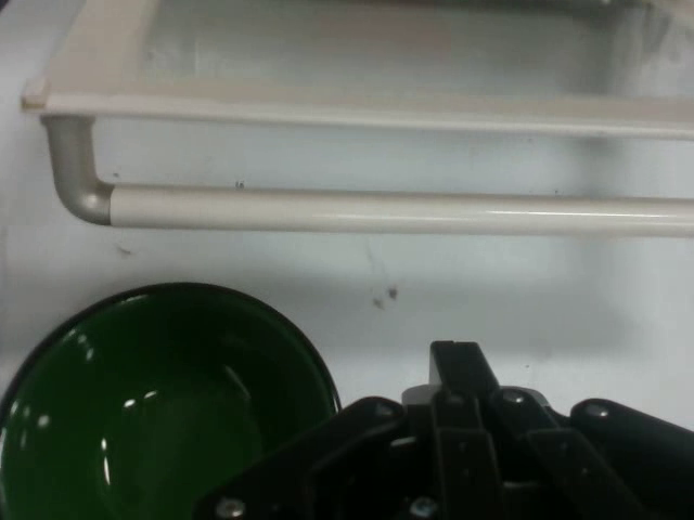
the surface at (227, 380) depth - 359 mm
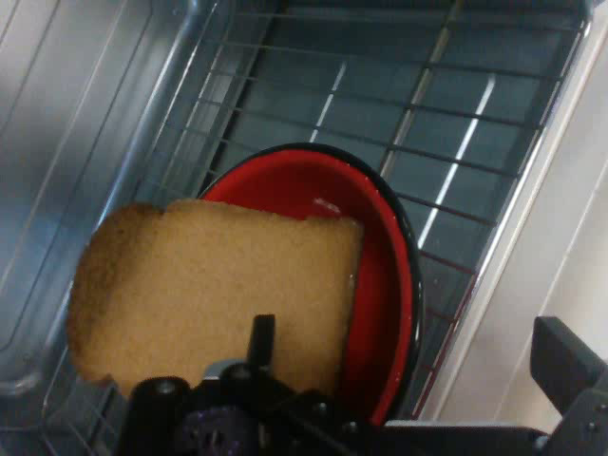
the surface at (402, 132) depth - 326 mm
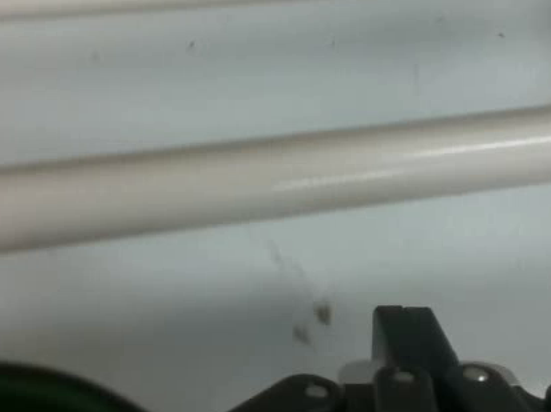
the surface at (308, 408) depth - 128 mm
